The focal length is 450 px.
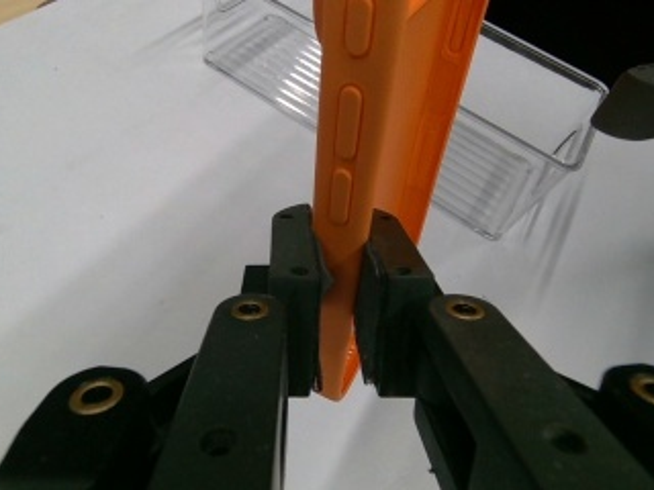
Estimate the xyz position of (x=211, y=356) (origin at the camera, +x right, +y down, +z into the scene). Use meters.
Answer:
(-0.016, 0.016, 0.062)

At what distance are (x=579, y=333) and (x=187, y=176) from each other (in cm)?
25.7

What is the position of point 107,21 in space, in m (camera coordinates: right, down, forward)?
(-0.169, -0.172, 0.330)

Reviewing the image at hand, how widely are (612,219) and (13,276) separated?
38.9cm

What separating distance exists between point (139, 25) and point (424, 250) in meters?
0.275

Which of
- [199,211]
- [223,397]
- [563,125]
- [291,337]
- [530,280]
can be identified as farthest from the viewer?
[563,125]

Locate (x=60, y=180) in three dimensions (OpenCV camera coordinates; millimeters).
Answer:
(-155, -37, 248)

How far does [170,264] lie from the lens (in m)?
0.237

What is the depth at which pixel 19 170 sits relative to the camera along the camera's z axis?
0.246m

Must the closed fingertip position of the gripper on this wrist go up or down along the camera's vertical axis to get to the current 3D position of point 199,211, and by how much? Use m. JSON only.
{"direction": "up", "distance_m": 0.022}

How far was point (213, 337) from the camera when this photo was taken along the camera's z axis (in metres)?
0.066

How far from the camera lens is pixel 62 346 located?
20.2 cm

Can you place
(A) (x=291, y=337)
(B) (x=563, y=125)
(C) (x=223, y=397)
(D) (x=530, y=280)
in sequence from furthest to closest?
1. (B) (x=563, y=125)
2. (D) (x=530, y=280)
3. (A) (x=291, y=337)
4. (C) (x=223, y=397)

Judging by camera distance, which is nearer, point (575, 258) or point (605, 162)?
point (575, 258)

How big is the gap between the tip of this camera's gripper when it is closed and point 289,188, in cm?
17.8

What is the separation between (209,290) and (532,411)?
20.1 centimetres

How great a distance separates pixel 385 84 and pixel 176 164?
0.225m

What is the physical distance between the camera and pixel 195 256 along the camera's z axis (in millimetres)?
243

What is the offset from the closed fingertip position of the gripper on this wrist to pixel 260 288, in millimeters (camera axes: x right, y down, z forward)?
(-17, 7, -21)

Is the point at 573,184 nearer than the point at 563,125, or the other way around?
the point at 573,184

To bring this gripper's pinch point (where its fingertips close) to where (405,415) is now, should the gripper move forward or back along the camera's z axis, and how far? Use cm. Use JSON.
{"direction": "forward", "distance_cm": 11.2}

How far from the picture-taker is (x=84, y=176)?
25.4cm

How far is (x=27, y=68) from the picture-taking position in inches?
11.31

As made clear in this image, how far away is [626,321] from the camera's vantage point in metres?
0.288

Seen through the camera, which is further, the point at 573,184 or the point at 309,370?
the point at 573,184

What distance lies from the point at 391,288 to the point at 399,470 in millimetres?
162

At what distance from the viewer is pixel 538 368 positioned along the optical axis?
2.39 inches
